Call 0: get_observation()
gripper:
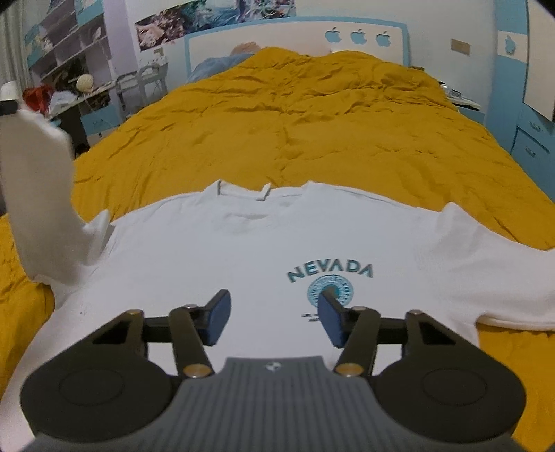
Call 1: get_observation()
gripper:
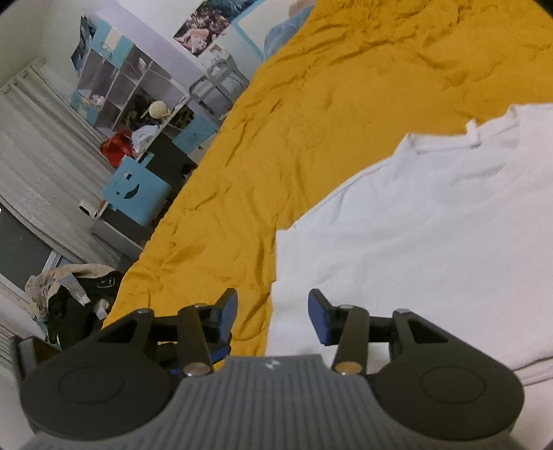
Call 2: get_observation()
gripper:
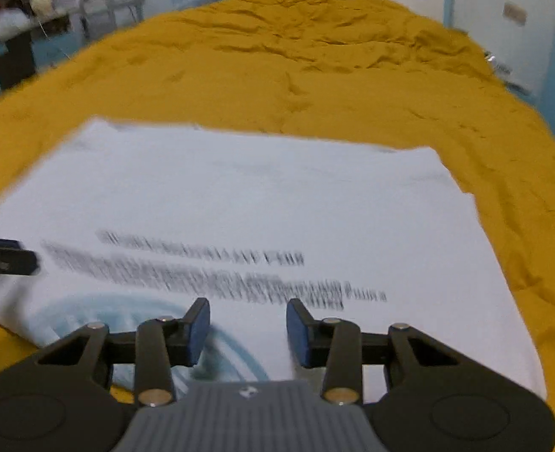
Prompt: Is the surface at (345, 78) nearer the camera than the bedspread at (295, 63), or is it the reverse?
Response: The surface at (345, 78)

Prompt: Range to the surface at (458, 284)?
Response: ~8.3 inches

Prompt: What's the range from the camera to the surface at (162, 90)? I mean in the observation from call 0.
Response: ~65.2 inches

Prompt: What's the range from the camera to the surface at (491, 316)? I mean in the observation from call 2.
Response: ~7.3 inches

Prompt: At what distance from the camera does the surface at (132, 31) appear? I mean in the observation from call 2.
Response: ~34.3 inches

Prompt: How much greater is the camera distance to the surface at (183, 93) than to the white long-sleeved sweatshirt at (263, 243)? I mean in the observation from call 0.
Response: ~28.3 inches

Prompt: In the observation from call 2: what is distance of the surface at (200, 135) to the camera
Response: ~14.8 inches

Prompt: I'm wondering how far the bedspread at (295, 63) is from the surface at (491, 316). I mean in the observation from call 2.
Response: ~26.7 inches

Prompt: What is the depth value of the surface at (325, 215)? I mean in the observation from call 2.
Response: ~10.7 inches

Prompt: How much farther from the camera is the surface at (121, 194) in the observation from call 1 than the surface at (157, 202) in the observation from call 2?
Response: 54.2 inches

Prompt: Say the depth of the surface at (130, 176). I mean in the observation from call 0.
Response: ~22.6 inches

